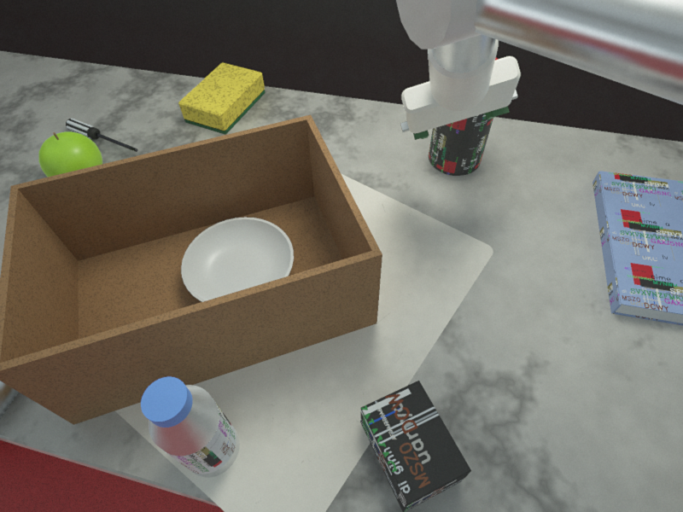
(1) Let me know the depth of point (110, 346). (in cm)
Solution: 34.6
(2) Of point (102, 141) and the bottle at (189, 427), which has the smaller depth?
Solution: bottle at (189, 427)
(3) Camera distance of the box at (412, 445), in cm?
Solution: 36.0
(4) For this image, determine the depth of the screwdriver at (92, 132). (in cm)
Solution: 64.9
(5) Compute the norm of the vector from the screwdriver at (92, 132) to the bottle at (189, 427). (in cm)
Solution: 51.1
